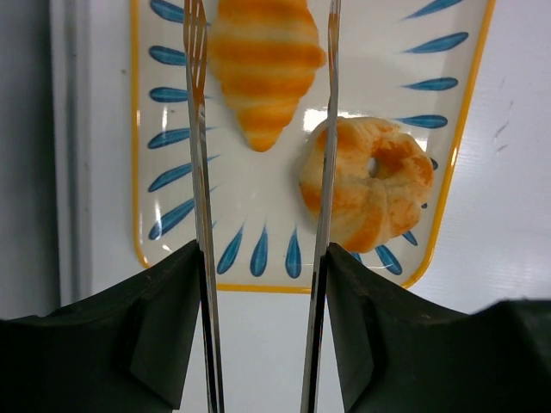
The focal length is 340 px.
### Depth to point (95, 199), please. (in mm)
274

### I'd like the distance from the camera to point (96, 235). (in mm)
283

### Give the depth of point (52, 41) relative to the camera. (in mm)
246

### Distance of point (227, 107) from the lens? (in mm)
263

